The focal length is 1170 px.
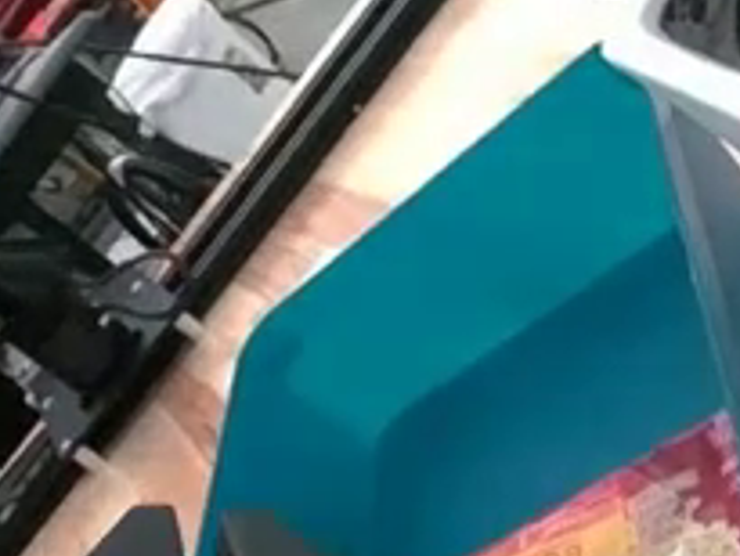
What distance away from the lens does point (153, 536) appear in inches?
3.62

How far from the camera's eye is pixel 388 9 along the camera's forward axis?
82.0 cm

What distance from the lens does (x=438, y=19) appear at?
0.786 meters

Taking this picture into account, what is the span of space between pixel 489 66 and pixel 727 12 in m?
0.455

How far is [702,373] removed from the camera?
1.210 ft

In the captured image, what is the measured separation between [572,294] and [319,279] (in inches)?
3.54

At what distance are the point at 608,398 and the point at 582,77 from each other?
0.103m

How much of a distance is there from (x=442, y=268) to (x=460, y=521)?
0.094 meters

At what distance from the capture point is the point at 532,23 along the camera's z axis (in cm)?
65.6

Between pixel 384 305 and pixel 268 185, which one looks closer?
pixel 384 305

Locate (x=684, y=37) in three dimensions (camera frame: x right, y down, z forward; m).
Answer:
(0.049, -0.038, 0.210)

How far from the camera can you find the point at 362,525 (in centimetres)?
44.6

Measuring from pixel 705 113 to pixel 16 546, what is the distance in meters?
0.647

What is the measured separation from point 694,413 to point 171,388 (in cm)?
42.7

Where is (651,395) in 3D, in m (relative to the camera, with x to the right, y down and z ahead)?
(0.081, 0.036, 0.380)

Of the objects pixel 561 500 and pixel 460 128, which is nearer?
pixel 561 500

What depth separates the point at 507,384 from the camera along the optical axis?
0.445m

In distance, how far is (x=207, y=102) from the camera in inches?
116.60

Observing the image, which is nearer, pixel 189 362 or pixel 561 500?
pixel 561 500

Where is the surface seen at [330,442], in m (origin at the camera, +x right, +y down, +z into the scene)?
(-0.017, 0.064, 0.461)

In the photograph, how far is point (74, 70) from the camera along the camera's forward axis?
1244 mm
